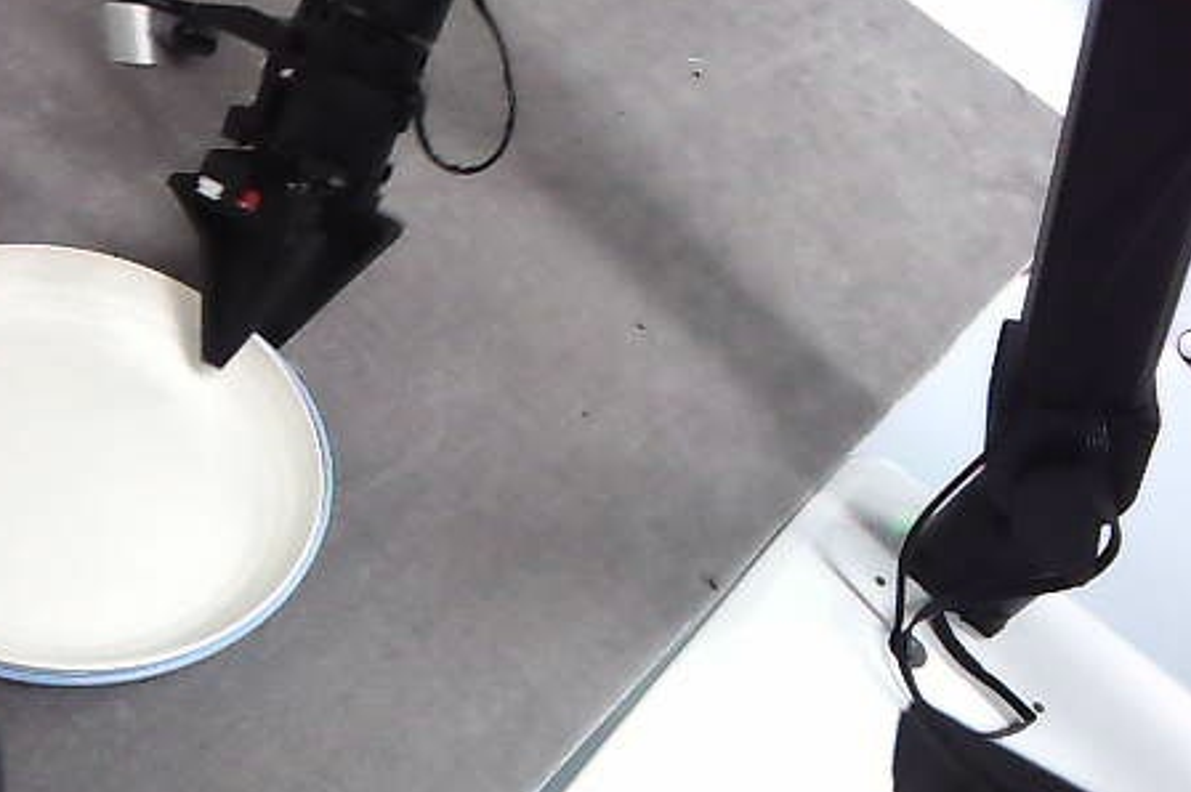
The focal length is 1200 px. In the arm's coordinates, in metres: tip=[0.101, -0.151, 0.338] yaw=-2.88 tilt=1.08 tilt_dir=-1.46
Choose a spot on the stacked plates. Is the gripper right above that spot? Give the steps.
Stacked plates: at (59, 461)
Where the gripper would land: below the picture
Error right in the picture: about -0.088 m
Error up in the picture: about 0.262 m
Picture right, in the arm's axes = (cos(yaw), sin(yaw)) = (cos(-2.88), sin(-2.88)) = (-0.966, -0.259)
Picture up, in the arm's axes = (-sin(yaw), cos(yaw)) = (0.259, -0.966)
Move = error right * picture right + error up * picture up = -0.088 * (-0.966, -0.259) + 0.262 * (0.259, -0.966) = (0.153, -0.230) m
Goal = tip + move = (0.101, -0.151) + (0.153, -0.230) = (0.254, -0.381) m
Length of the move = sqrt(0.153^2 + (-0.230)^2) = 0.276 m
Lined up (within 0.02 m)? 0.276 >= 0.02, so no
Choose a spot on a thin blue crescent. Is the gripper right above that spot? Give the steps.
Thin blue crescent: at (277, 601)
Where the gripper would land: below the picture
Error right in the picture: about 0.007 m
Error up in the picture: about 0.206 m
Picture right, in the arm's axes = (cos(yaw), sin(yaw)) = (cos(-2.88), sin(-2.88)) = (-0.966, -0.259)
Picture up, in the arm's axes = (-sin(yaw), cos(yaw)) = (0.259, -0.966)
Move = error right * picture right + error up * picture up = 0.007 * (-0.966, -0.259) + 0.206 * (0.259, -0.966) = (0.047, -0.201) m
Goal = tip + move = (0.101, -0.151) + (0.047, -0.201) = (0.148, -0.352) m
Length of the move = sqrt(0.047^2 + (-0.201)^2) = 0.206 m
Lined up (within 0.02 m)? 0.206 >= 0.02, so no
